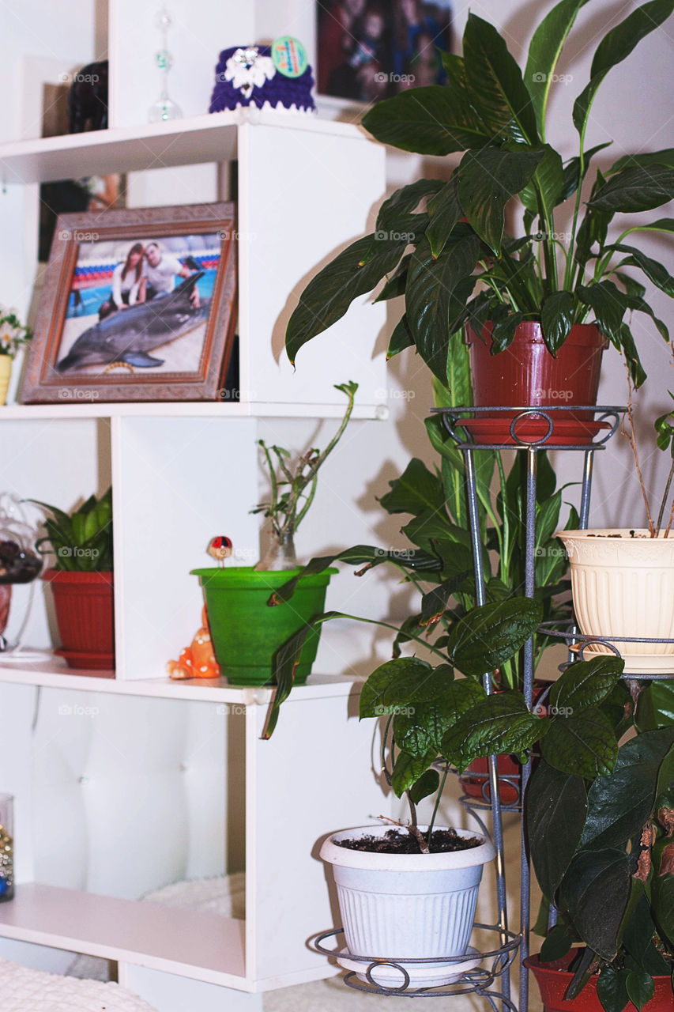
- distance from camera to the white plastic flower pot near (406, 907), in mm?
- 1579 mm
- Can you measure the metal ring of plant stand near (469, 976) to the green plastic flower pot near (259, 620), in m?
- 0.434 m
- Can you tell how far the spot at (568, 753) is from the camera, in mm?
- 1427 mm
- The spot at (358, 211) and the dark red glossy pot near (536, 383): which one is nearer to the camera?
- the dark red glossy pot near (536, 383)
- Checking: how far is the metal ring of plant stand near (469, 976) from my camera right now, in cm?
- 163.2 cm
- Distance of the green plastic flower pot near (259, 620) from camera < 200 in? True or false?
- true
